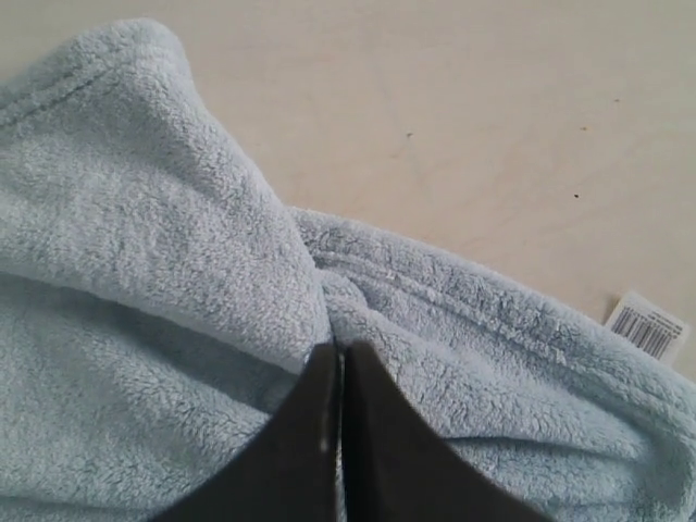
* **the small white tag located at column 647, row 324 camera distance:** 22.0 cm.
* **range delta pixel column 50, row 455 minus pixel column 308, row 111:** -6.2 cm.
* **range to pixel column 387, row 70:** 25.1 cm.
